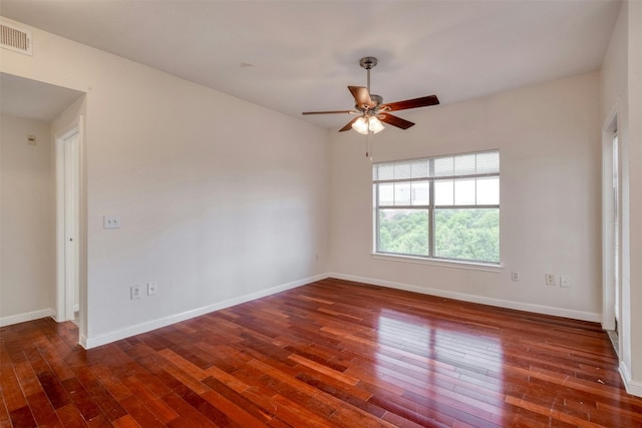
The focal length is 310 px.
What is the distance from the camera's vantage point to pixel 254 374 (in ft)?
7.86

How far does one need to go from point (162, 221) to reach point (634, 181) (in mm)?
4111

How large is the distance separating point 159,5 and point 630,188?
362cm

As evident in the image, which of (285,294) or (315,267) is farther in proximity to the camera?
(315,267)

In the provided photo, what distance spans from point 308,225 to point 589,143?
3.87 metres

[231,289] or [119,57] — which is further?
[231,289]

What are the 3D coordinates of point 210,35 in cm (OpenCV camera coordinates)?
(-96, -155, 265)

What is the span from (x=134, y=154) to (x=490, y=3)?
3425 millimetres

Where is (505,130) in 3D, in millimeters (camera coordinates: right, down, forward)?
(2373, -1073, 3936)

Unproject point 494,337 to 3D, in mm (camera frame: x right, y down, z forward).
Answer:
(1730, 1234, 3053)

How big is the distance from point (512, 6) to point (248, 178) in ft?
10.9

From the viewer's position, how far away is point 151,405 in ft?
6.64

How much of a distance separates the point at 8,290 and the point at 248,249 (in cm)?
266

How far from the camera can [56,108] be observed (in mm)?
3240

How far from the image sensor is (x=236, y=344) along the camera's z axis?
2930 millimetres

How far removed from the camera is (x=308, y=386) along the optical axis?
2.23m

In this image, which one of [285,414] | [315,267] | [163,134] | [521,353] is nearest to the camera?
[285,414]

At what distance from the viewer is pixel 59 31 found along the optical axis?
2.59 m

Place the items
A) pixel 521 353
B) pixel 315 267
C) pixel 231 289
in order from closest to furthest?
pixel 521 353 → pixel 231 289 → pixel 315 267

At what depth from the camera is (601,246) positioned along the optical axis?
11.0ft

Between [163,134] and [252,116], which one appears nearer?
[163,134]

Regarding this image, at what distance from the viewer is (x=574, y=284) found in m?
3.53

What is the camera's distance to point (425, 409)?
6.46 ft
